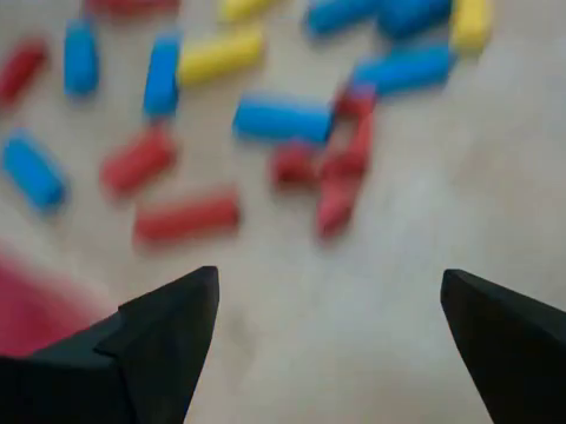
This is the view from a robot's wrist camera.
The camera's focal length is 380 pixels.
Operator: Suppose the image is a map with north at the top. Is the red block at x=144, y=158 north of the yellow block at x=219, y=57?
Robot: no
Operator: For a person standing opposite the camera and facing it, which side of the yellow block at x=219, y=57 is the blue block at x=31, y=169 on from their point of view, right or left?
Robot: right
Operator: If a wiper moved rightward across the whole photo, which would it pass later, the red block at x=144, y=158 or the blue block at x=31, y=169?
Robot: the red block
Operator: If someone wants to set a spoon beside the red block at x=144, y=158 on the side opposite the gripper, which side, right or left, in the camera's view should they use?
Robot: left
